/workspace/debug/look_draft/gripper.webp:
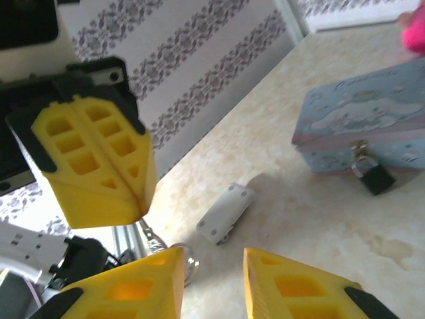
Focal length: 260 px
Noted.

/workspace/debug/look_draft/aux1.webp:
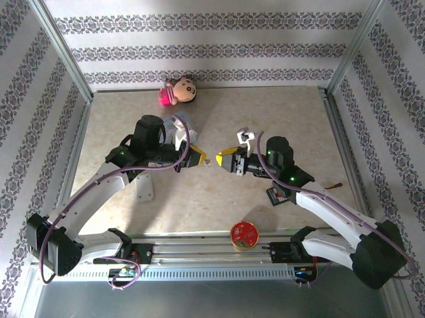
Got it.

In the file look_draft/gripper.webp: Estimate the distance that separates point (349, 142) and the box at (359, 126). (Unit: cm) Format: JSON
{"estimate_cm": 2.2}
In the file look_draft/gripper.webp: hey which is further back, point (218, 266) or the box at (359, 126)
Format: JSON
{"estimate": "point (218, 266)"}
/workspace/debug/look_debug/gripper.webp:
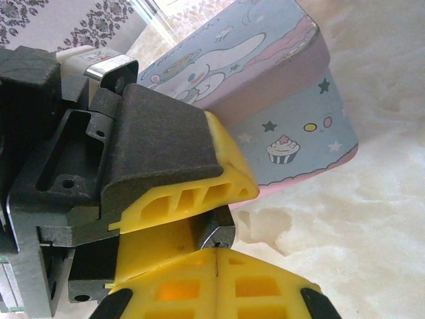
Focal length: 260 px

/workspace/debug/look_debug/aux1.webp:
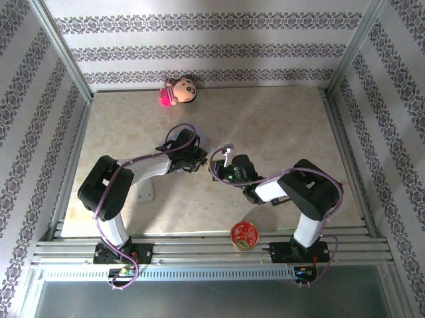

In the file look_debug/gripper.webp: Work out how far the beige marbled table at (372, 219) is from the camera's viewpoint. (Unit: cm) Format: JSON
{"estimate_cm": 13.4}
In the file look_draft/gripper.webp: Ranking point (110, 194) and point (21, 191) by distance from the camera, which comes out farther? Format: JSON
{"estimate": "point (21, 191)"}
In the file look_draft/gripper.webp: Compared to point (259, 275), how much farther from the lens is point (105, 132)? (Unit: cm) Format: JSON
{"estimate_cm": 5.1}
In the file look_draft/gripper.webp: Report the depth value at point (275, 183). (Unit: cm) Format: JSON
{"estimate_cm": 44.7}
